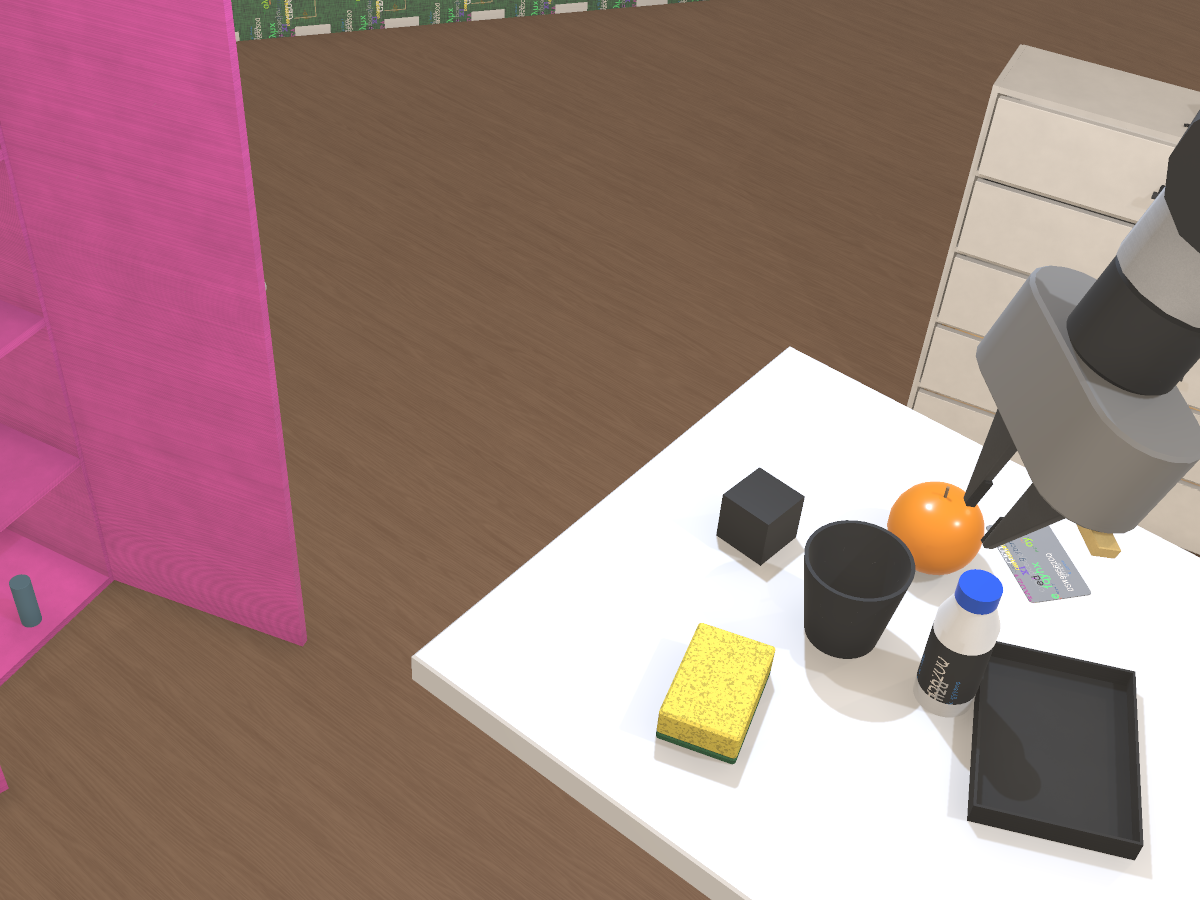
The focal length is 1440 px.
What gripper opening do I need for the sponge at (715, 693), in centimeters? Just the number.
=> 6.1
What gripper opening do I need for the tray, in centimeters? Just the number.
=> 11.9
Looking at this picture, how long is the sponge at (715, 693), in centimeters? Just the number.
=> 9.4
